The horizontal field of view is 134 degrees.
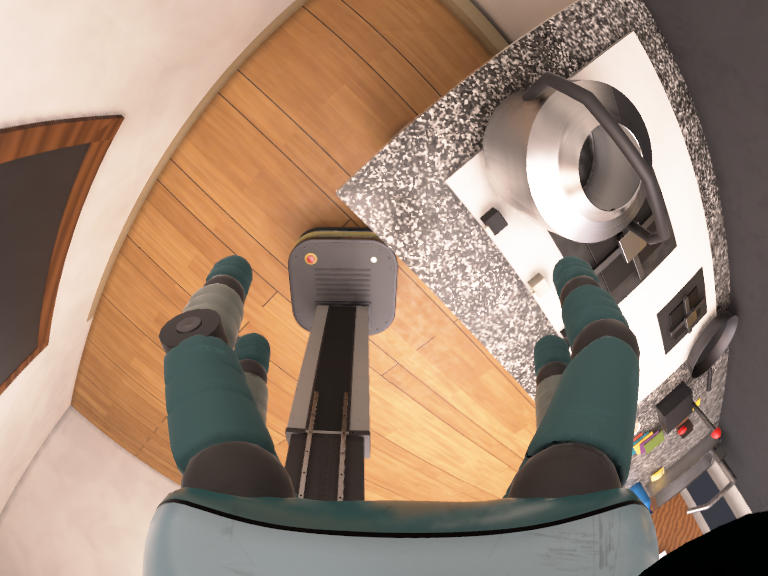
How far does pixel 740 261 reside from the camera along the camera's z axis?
524mm

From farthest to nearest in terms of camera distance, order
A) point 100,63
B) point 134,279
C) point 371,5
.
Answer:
point 134,279 → point 371,5 → point 100,63

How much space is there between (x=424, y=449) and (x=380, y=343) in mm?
1049

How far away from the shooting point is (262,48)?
1.054m

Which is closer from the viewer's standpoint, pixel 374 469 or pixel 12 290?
pixel 12 290

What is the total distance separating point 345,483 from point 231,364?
2.273 ft

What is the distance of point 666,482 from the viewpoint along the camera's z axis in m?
1.120

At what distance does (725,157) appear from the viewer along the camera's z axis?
0.405 metres

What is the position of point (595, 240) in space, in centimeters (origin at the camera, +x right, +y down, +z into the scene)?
(28.2, -6.3, 37.1)

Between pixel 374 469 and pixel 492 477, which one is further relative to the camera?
pixel 492 477

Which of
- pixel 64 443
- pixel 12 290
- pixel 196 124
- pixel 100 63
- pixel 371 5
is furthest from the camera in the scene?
pixel 64 443

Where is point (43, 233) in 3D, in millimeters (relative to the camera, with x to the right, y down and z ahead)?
(-1085, -174, 627)

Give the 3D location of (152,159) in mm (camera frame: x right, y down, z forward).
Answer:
(-989, -549, 1081)

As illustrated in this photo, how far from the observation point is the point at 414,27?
1.049 metres

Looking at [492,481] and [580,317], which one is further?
[492,481]

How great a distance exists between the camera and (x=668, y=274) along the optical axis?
57.4 cm

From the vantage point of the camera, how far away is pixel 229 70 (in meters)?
1.038

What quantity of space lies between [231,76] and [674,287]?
172.8 cm

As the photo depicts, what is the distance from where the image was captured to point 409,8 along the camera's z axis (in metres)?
1.007

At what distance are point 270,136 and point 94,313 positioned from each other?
1.696 m

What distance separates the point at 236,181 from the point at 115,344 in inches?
59.43

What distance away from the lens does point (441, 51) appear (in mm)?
1101

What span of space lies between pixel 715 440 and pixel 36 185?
120.55 inches
